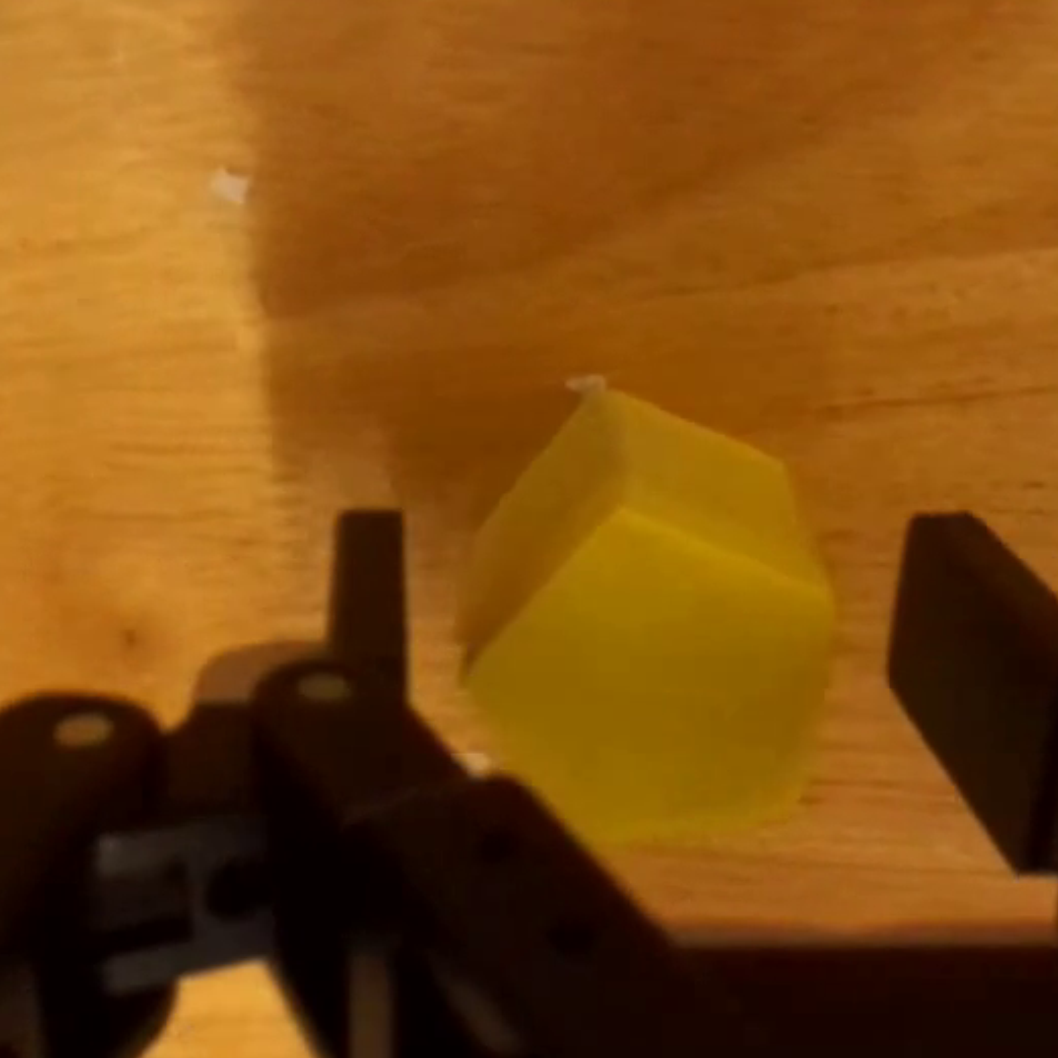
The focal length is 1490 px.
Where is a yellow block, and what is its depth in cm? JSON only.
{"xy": [669, 663], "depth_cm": 14.8}
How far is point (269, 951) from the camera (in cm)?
12.1
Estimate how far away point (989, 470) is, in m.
0.18
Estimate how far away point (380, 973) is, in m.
0.10
